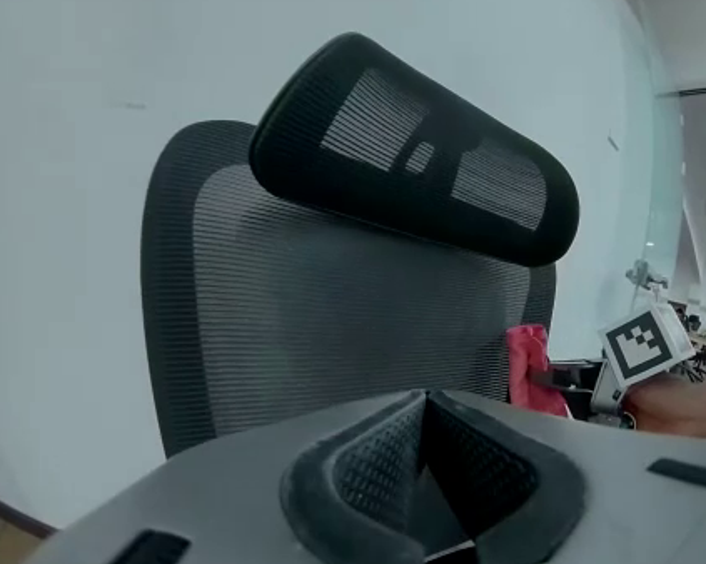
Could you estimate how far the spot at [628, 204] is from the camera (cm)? The spot at [628, 204] sits about 51.9 cm away.
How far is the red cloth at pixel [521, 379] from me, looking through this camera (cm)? 27.3 cm.
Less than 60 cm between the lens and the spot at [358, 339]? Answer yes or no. yes
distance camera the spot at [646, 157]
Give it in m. 0.517 m or so.
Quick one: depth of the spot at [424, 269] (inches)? Around 10.6 in.
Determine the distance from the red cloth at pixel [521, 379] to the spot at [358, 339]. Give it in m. They're about 0.227 m apart.
